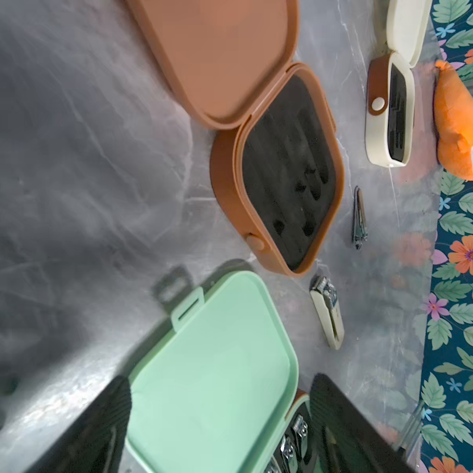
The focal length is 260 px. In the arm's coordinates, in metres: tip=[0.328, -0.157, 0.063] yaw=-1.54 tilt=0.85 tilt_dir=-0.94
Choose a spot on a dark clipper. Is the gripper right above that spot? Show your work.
Dark clipper: at (359, 217)
Where the gripper would land: (160, 346)
Error right in the picture ≈ 0.235 m
Error up in the picture ≈ 0.066 m
Picture right, in the arm's axes = (cos(yaw), sin(yaw)) = (cos(-1.54), sin(-1.54)) = (0.031, -1.000)
Picture up, in the arm's axes = (-sin(yaw), cos(yaw)) = (1.000, 0.031)
Move = error right * picture right + error up * picture up = 0.235 * (0.031, -1.000) + 0.066 * (1.000, 0.031) = (0.073, -0.233) m
Goal = tip + move = (0.328, -0.157) + (0.073, -0.233) = (0.401, -0.390) m
Length of the move = sqrt(0.073^2 + (-0.233)^2) = 0.244 m
Lined up (within 0.02 m)? 0.244 >= 0.02, so no
